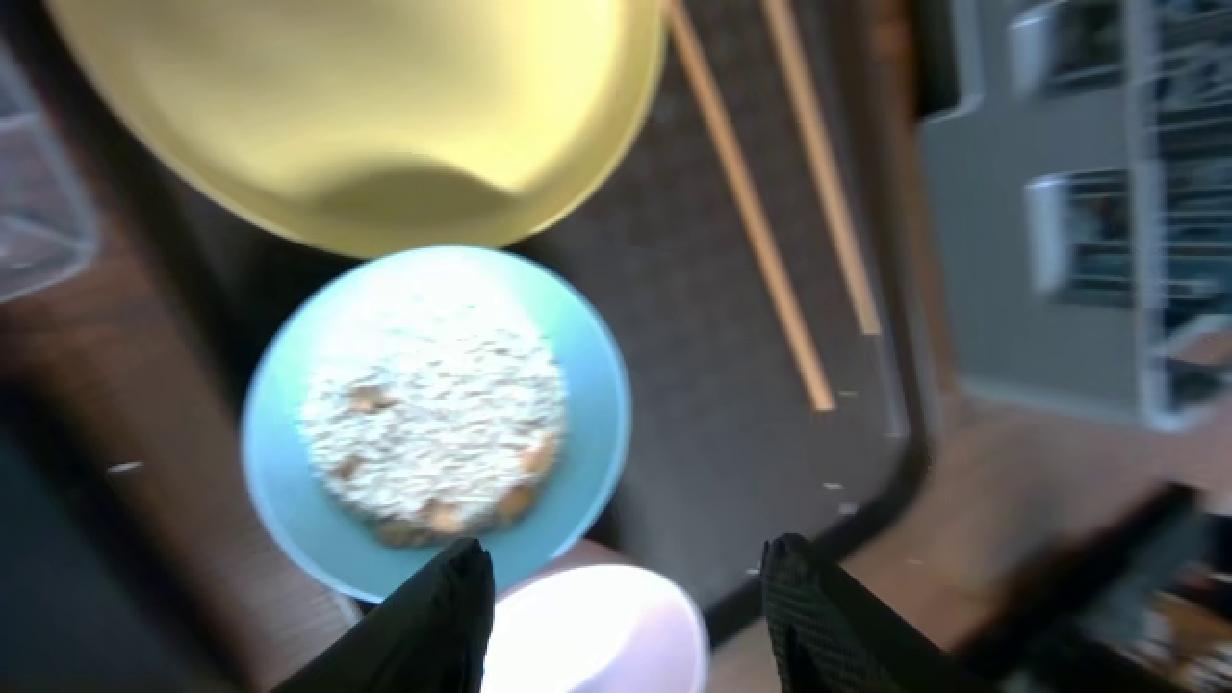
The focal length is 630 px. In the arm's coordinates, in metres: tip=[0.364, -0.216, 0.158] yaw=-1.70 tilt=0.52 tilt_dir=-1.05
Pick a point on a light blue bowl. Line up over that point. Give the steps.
Light blue bowl: pixel (322, 538)
Spot straight below the gripper: (450, 384)
Error right in the image ≈ -0.046 m
Error up in the image ≈ -0.045 m
Image right, in the arm's axes = (cos(yaw), sin(yaw)) = (cos(-1.70), sin(-1.70)) = (-0.129, -0.992)
Image up, in the arm's axes = (-sin(yaw), cos(yaw)) = (0.992, -0.129)
Move = error right · image right + error up · image up = -0.046 · (-0.129, -0.992) + (-0.045) · (0.992, -0.129) = (-0.039, 0.051) m
New position = tip + move = (0.364, -0.216) + (-0.039, 0.051) = (0.325, -0.165) m
Length of the move = √((-0.039)² + 0.051²) = 0.064 m
Already lined up (within 0.02 m)? 0.064 ≥ 0.02, so no
